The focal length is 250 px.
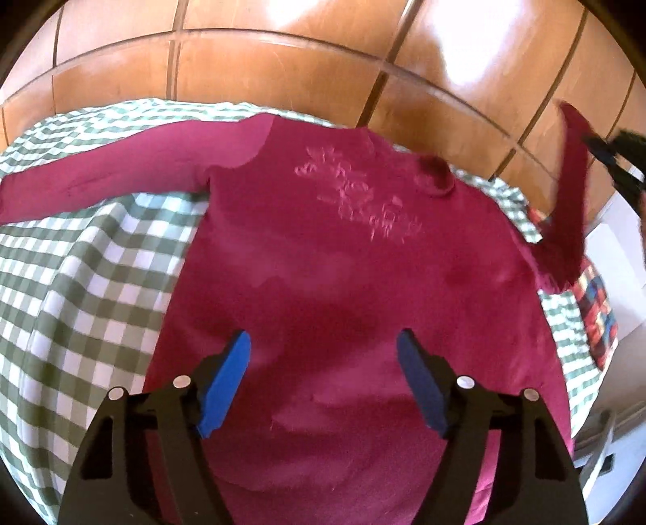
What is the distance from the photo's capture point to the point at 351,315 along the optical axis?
0.496ft

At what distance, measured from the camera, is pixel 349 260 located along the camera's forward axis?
6.93 inches

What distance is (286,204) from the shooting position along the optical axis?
189 millimetres

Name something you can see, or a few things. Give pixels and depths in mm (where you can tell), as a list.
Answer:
- green-and-white checked cloth [81, 291]
- dark red long-sleeved sweater [323, 275]: 162 mm
- multicoloured checked blanket [598, 307]

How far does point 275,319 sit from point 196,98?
463 mm

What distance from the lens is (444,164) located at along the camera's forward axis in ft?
1.093

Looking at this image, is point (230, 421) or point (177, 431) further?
point (230, 421)

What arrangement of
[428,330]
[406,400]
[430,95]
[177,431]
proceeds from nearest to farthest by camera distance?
[177,431]
[406,400]
[428,330]
[430,95]

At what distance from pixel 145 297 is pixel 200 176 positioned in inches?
4.30

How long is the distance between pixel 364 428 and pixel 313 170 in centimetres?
21.6

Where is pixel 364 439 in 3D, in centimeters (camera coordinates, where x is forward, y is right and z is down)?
(10.9, 2.2, 8.9)

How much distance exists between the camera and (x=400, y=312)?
0.536ft

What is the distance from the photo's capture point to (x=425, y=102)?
0.379m

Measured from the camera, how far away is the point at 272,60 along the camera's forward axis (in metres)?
0.310

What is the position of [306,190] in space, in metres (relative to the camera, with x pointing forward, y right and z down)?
(0.207, -0.014, -0.071)

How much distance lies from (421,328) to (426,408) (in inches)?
3.61

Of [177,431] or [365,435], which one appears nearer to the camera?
[177,431]

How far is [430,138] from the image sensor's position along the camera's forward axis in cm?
44.7
